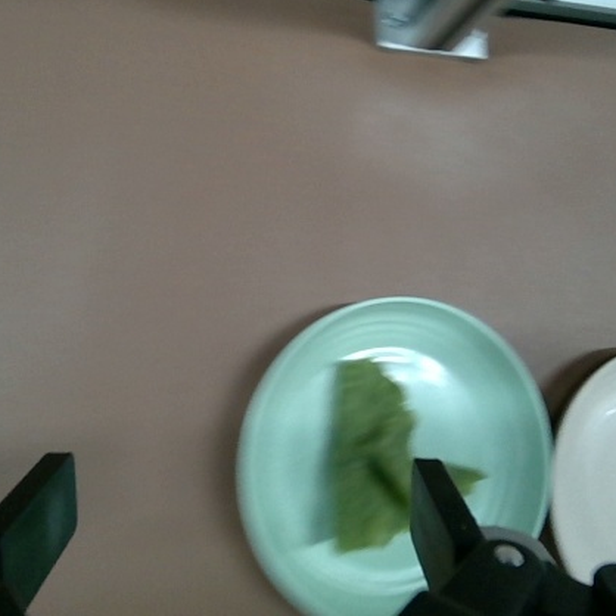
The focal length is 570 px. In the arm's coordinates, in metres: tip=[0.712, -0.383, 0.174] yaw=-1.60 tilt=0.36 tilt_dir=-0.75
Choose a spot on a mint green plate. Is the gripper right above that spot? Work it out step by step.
Mint green plate: at (473, 395)
Where the gripper would land: (190, 429)
Error right in the image: about 0.184 m
Error up in the image: about 0.014 m
Image right, in the arm's axes = (cos(yaw), sin(yaw)) = (cos(-1.60), sin(-1.60)) = (-0.029, -1.000)
Image up, in the arm's axes = (-sin(yaw), cos(yaw)) = (1.000, -0.029)
Move = error right * image right + error up * image up = 0.184 * (-0.029, -1.000) + 0.014 * (1.000, -0.029) = (0.009, -0.184) m
Target = tip + move = (0.712, -0.383) + (0.009, -0.184) = (0.721, -0.567) m
Length of the move = sqrt(0.009^2 + (-0.184)^2) = 0.184 m
Lined up (within 0.02 m)? 0.184 >= 0.02, so no
